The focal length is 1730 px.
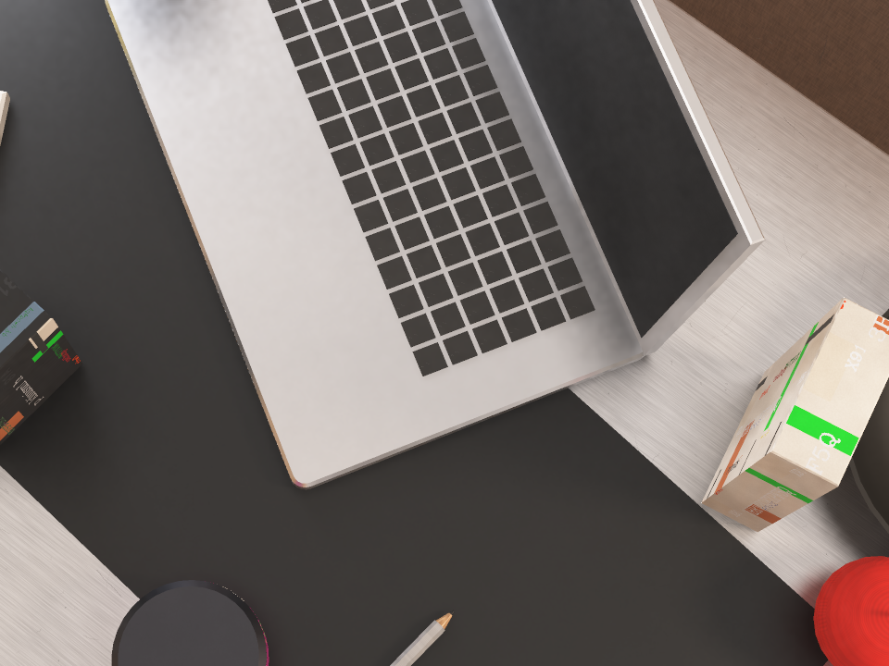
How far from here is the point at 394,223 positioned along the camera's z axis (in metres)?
1.04

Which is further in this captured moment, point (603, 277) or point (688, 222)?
point (603, 277)

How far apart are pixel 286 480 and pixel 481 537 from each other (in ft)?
0.39

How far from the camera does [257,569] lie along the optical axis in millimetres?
1000

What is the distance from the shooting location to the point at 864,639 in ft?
3.11

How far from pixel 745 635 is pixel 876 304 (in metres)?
0.22

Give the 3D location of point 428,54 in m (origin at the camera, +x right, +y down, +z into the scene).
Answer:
(-0.010, -0.172, 1.069)

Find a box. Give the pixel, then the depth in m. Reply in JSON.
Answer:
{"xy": [804, 419], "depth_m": 0.859}

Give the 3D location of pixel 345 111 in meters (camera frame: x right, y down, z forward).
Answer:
(-0.060, -0.135, 1.057)

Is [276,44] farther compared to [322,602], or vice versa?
[276,44]

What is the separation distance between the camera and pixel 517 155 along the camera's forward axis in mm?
1055

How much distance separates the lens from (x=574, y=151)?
40.28 inches

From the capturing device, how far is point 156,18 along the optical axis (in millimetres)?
1065

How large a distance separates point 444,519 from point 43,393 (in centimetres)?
24.3

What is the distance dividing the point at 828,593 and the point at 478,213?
30.1cm

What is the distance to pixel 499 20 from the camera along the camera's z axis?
1.07m

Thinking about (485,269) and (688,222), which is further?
(485,269)

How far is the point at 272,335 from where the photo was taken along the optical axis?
1.02 metres
